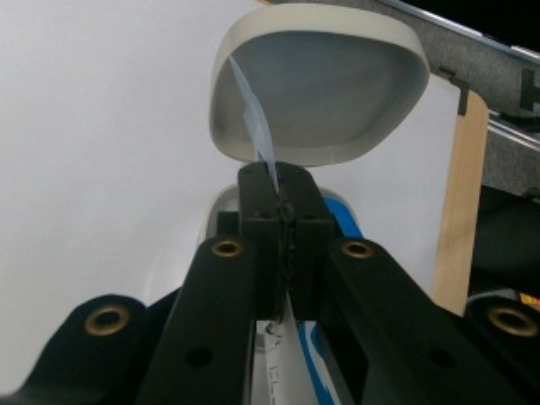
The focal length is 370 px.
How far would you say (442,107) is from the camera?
0.361m

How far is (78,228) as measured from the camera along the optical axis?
242 millimetres

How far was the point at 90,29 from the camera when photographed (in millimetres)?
301

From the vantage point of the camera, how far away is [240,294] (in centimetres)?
6.5

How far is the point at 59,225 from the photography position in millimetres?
240

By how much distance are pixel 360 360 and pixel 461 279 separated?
0.283 m

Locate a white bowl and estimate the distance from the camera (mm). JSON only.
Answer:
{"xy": [319, 86], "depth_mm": 137}

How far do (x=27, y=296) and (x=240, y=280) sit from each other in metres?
0.217

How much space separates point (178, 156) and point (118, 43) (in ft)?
0.388

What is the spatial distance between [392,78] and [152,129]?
20.2 centimetres

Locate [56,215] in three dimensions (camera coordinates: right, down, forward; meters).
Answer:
(-0.147, 0.009, 0.242)

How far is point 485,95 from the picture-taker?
1.278 m

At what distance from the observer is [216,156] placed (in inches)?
11.26

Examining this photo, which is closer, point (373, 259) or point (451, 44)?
point (373, 259)

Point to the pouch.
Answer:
(255, 118)

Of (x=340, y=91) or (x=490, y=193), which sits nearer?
(x=340, y=91)

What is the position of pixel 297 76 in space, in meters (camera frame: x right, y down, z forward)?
(0.010, -0.045, 0.131)

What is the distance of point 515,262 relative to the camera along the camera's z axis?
0.354 metres

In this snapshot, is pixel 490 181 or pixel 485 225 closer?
pixel 485 225
